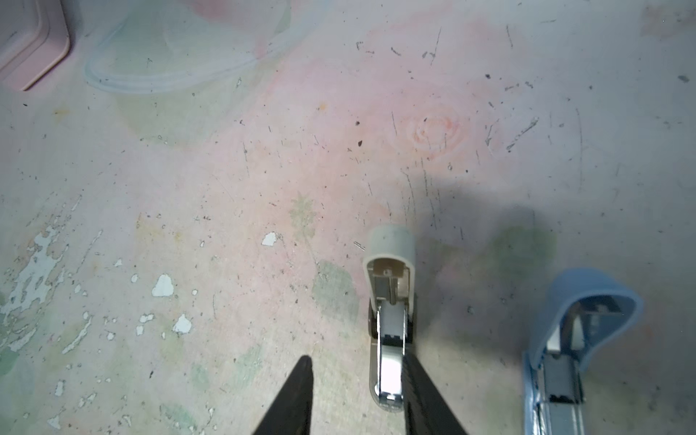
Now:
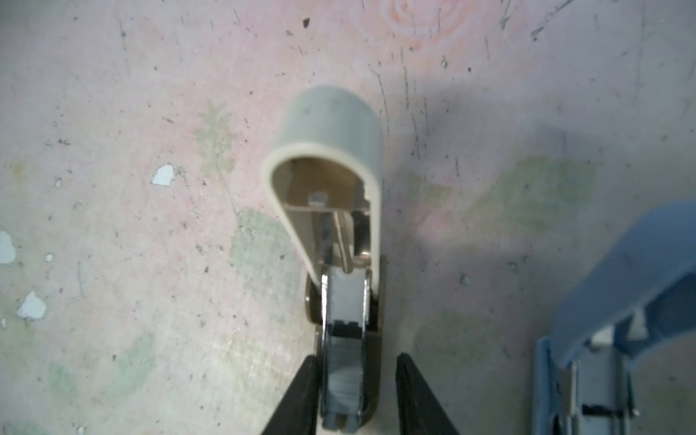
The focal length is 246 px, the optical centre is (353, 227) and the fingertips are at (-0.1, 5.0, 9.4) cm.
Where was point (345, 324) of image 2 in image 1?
[391, 337]
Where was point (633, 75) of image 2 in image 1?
[577, 173]
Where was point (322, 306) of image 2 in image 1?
[377, 326]
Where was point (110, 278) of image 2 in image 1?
[233, 306]
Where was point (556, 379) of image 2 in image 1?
[535, 379]
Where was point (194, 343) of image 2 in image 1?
[288, 351]
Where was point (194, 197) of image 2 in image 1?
[289, 253]
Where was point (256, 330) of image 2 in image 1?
[329, 342]
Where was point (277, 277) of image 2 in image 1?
[343, 307]
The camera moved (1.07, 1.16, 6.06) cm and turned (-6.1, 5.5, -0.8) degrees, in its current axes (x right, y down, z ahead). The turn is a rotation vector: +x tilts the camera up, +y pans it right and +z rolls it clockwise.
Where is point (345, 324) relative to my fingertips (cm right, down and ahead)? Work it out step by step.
In image 1: (391, 337)
Lens distortion: small
With the camera's turn undone = (391, 337) rotated by (6.1, -5.5, 0.8) degrees = (365, 306)
Disparity in x = 365 - 345 = 20 px
Pixels from centre = 365 - 353 = 12 px
Depth = (focal length * move right - pixels from centre * move ahead) / disparity = (246 * 1.07 - 12 * 6.06) / 20 = (263.22 - 72.72) / 20 = 190.5 / 20 = 9.5 cm
Right of the camera: about -0.3 cm
Down from the camera: about 3.5 cm
Offset = (right, down, depth) - fingertips = (-0.3, 3.5, 9.5) - (-0.1, 5.0, 9.4) = (-0.2, -1.5, 0.1) cm
Between the fingers? maybe
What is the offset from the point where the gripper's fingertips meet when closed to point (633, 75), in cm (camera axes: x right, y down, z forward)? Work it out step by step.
In image 1: (577, 173)
Lens distortion: small
With the camera's turn undone = (577, 173) rotated by (6.1, -5.5, 0.8) degrees = (543, 153)
Disparity in x = 543 - 633 = -90 px
Pixels from centre = 543 - 353 = 190 px
Depth = (focal length * move right - pixels from centre * move ahead) / disparity = (246 * 1.07 - 190 * 6.06) / (-90) = (263.22 - 1151.4) / (-90) = -888.18 / (-90) = 9.9 cm
Right of the camera: about 11.2 cm
Down from the camera: about -5.8 cm
Offset = (right, down, depth) - fingertips = (11.2, -5.8, 9.9) - (-0.1, 5.0, 9.4) = (11.3, -10.8, 0.5) cm
Between the fingers? no
